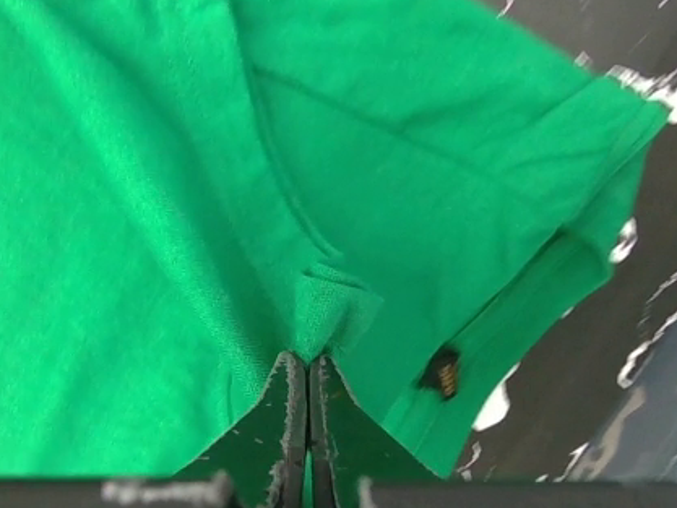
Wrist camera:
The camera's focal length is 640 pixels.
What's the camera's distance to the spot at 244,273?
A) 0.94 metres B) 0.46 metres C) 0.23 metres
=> C
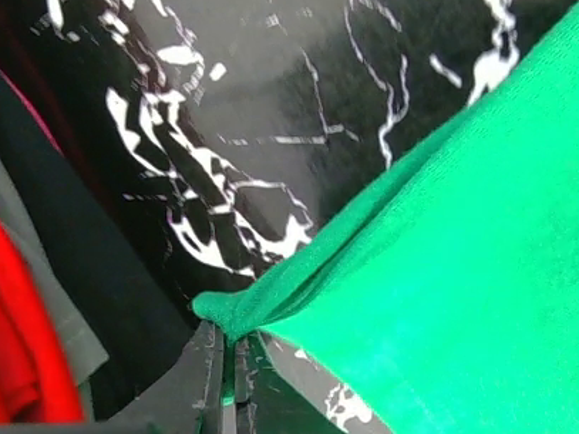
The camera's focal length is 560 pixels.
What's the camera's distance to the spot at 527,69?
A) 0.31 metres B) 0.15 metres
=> B
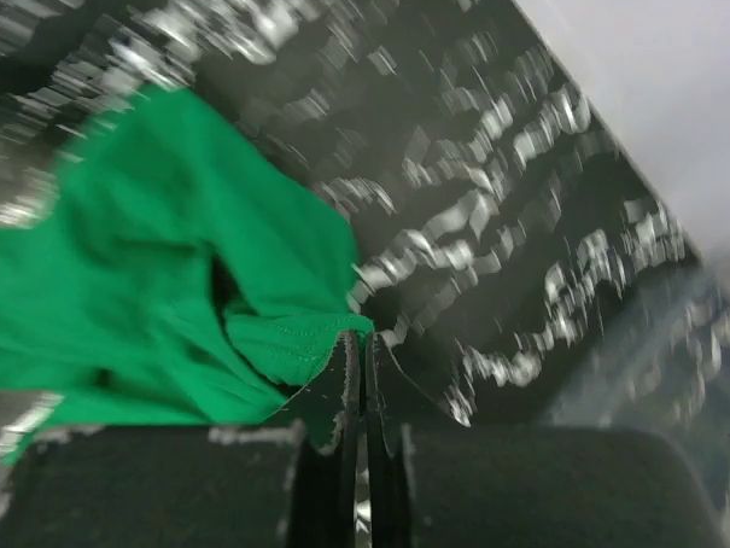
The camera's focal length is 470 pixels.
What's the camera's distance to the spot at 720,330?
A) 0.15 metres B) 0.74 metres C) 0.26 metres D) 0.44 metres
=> D
